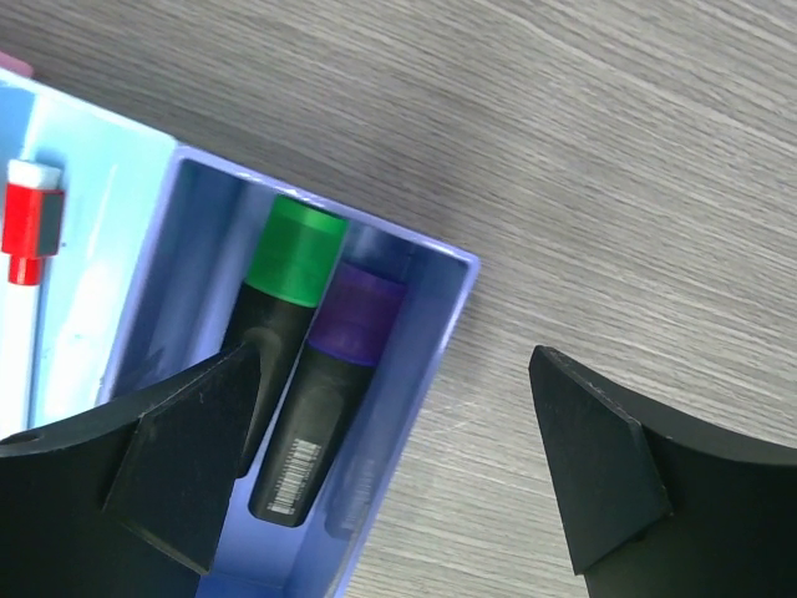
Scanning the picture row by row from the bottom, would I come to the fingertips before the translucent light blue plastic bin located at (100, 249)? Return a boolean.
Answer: True
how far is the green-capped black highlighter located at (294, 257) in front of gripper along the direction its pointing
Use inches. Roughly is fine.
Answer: 1
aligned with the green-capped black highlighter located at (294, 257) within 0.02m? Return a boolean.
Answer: False
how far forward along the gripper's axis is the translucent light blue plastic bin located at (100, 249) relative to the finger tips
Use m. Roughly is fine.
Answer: 0.05
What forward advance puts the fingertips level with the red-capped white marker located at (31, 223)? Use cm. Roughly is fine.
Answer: 4
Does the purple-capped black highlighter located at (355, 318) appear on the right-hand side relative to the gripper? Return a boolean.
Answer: False
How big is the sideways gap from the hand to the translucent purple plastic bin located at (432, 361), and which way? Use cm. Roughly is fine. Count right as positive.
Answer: 1
